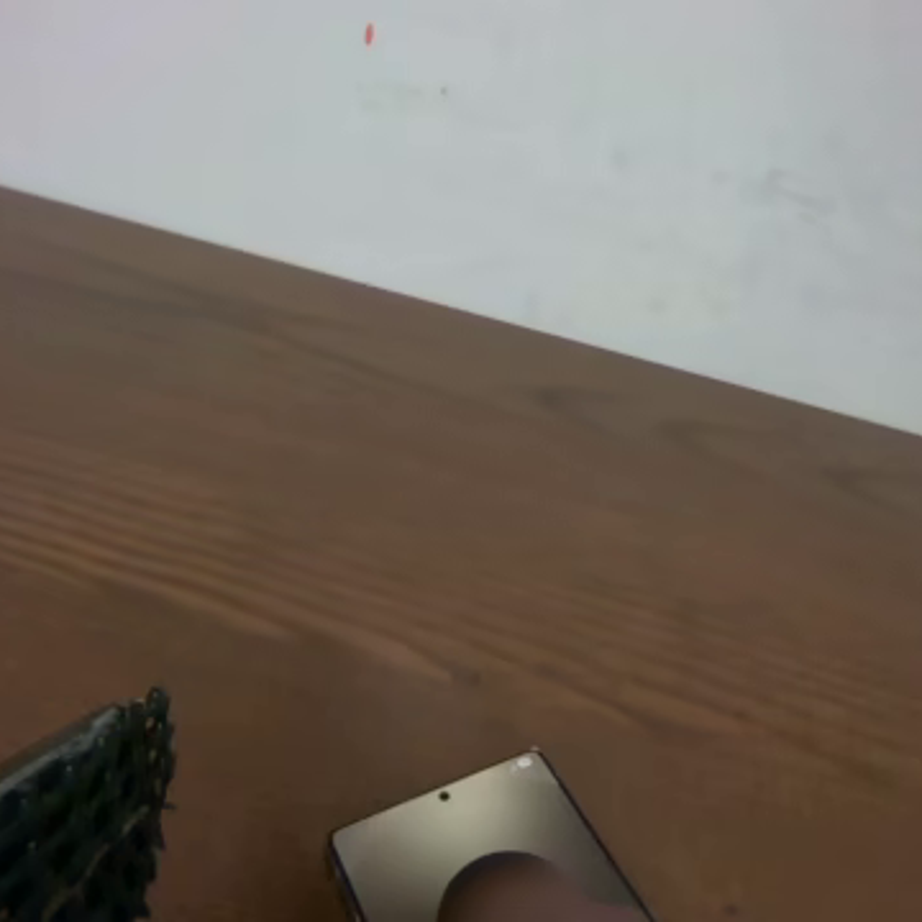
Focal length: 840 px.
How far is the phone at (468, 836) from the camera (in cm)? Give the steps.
Physical size ≈ 8.1 cm
Endpoints: (331, 836), (595, 836)
Size in pixels = 595 - 331 = 264 px
Distance = focal length × physical size / size in pixels = 840 × 8.1 / 264 = 25.8 cm
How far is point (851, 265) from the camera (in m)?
0.582
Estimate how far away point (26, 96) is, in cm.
56.3
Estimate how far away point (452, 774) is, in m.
0.283
